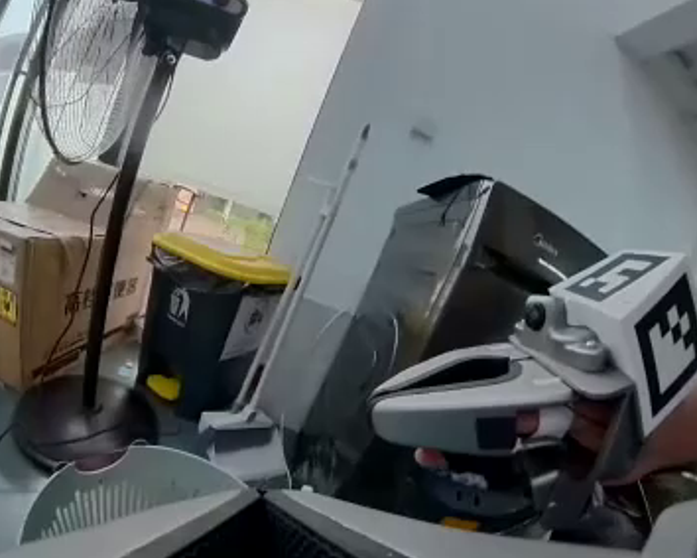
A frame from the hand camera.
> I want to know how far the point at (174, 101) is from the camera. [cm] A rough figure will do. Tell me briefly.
Looks like 128 centimetres.
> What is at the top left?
It is a standing fan with a wire guard.
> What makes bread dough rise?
Yeast
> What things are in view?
Fan, boxes, bin, long-handled cleaning tools, dark appliance, gripper, marker cube
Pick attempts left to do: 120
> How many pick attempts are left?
There are 120 pick attempts left.
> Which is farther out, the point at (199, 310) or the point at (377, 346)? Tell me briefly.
The point at (199, 310).
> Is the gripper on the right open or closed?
It looks closed
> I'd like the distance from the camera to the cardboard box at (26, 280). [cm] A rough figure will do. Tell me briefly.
That's 46 centimetres.
